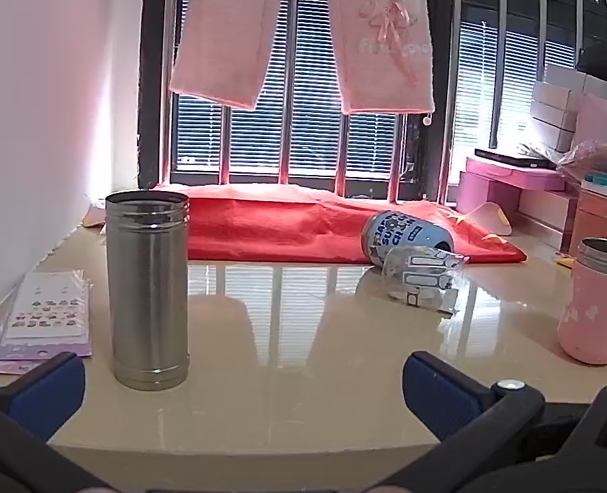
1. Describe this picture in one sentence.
A gripper's two blue-padded jaws face a shiny cream table holding a metal tumbler, a pink container, a blue printed container on its side and a red cloth, with a barred window behind.
2. closer to camera: the blue printed cup seen at (408,237) or the steel tumbler seen at (148,288)?
steel tumbler
3. Point (450,129) closer than point (181,316)? Yes or no?
no
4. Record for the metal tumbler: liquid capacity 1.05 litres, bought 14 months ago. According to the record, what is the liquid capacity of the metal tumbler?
1.05 litres
5. How far apart, point to point, are point (476,88) and the red cloth seen at (314,224), in mm? Just the number.
646
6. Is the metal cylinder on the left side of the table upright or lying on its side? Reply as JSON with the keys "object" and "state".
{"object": "metal cylinder", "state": "upright"}
7. The pink tumbler seen at (599,302) is how far from the steel tumbler seen at (148,288), in mm? Just the number.
417
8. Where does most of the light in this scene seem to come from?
Most of the light comes from the window at the back.
